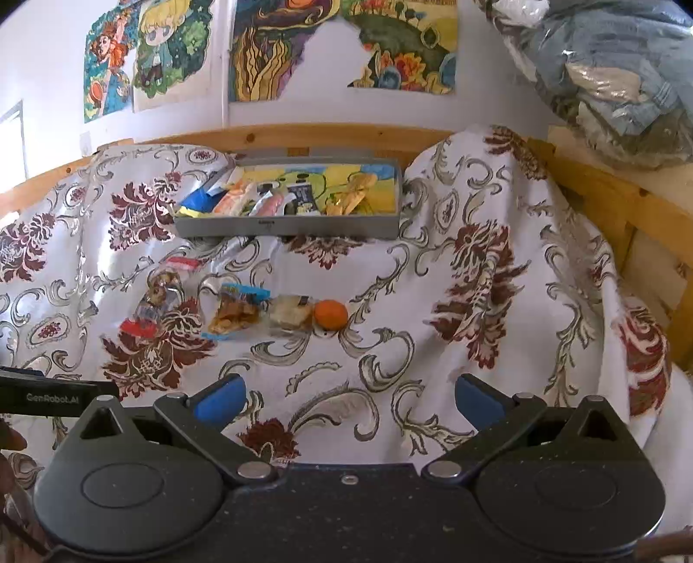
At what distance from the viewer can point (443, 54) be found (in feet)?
1.811

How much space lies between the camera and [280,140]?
0.634 m

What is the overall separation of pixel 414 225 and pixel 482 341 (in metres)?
0.228

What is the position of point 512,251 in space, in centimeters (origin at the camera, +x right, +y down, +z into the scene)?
(17.4, -5.1, 31.5)

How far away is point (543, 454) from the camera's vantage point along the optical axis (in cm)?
5.5

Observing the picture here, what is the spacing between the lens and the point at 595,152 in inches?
14.84

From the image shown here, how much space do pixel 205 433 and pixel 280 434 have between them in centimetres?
17.4

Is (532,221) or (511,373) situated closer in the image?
(511,373)

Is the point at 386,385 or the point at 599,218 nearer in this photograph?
the point at 386,385

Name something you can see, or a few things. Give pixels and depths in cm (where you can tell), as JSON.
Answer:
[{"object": "wooden rail", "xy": [303, 137], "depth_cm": 62.7}, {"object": "clear red-ended snack bag", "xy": [154, 299]}, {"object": "blue-edged snack packet", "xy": [236, 310], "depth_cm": 36.3}, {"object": "pale wrapped snack", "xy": [290, 316], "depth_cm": 34.5}, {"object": "grey tray", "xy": [286, 226], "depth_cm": 44.0}, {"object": "small orange", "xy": [330, 315], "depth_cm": 35.0}]

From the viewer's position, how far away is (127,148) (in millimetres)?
520

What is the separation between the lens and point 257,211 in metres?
0.471

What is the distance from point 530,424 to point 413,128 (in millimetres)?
661

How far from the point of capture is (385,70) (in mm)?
591

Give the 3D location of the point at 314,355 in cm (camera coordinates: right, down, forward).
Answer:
(-3.5, 5.6, 31.9)

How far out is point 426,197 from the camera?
0.466 meters

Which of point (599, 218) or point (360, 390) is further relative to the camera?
point (599, 218)

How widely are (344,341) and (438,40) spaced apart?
68.5 cm
